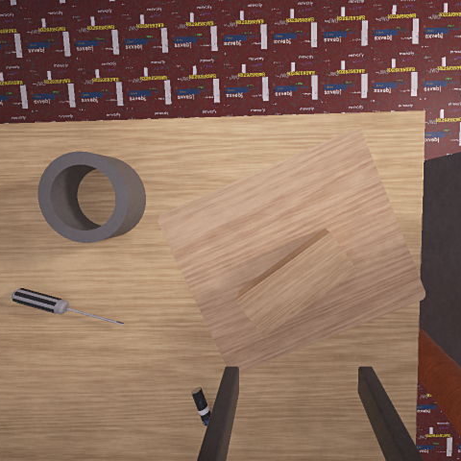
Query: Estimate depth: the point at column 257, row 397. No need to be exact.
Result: It's 44 cm away.
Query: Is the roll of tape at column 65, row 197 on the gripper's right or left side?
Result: Left, I think.
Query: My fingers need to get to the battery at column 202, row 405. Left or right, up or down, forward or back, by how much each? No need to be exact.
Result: Should be 11 cm to the left, 20 cm down and 26 cm forward.
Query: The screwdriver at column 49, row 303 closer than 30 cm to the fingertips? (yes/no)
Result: No.
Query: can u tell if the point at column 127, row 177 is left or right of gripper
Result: Left, as far as I can tell.
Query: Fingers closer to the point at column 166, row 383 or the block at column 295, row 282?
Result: That would be the block at column 295, row 282.
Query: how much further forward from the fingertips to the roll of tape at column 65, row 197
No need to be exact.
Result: 25 cm or so.
